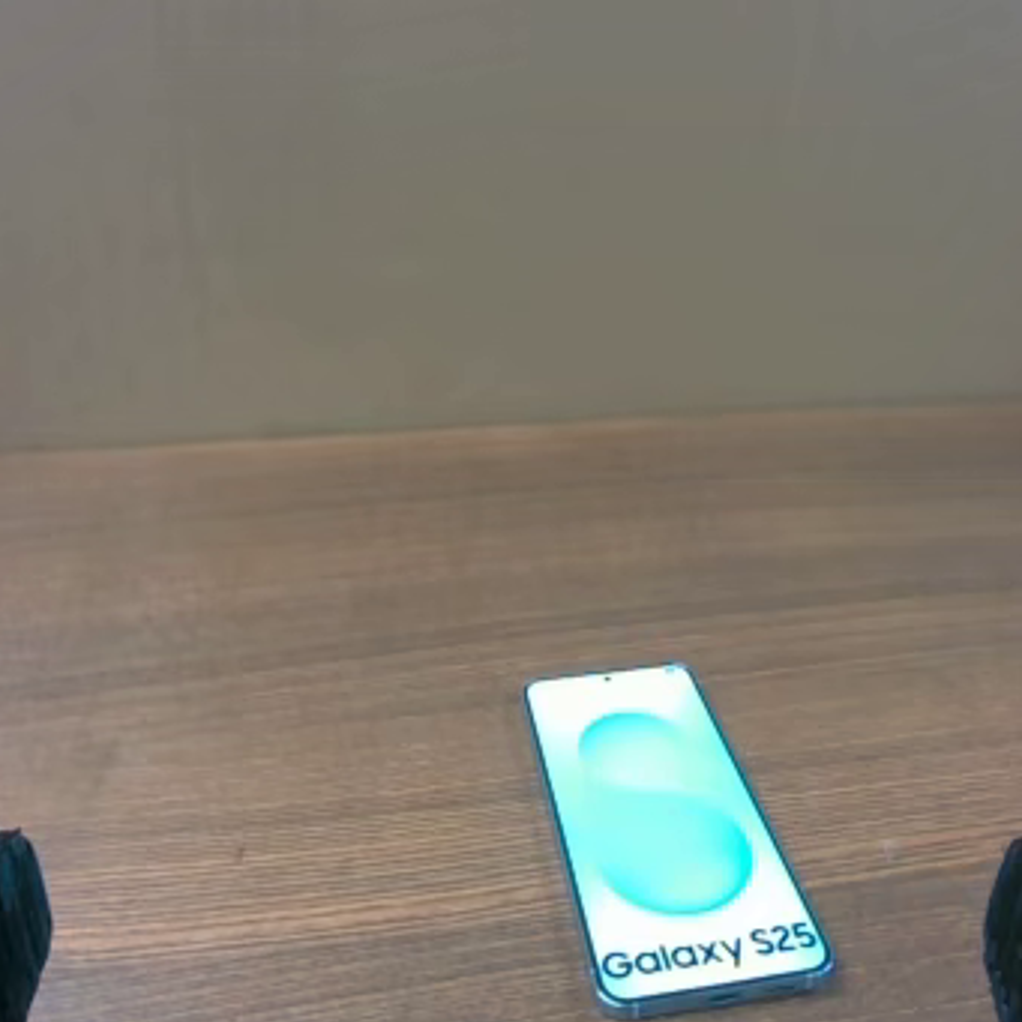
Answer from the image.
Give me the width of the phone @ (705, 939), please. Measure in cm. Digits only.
6.9
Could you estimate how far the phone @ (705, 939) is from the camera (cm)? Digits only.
28.6
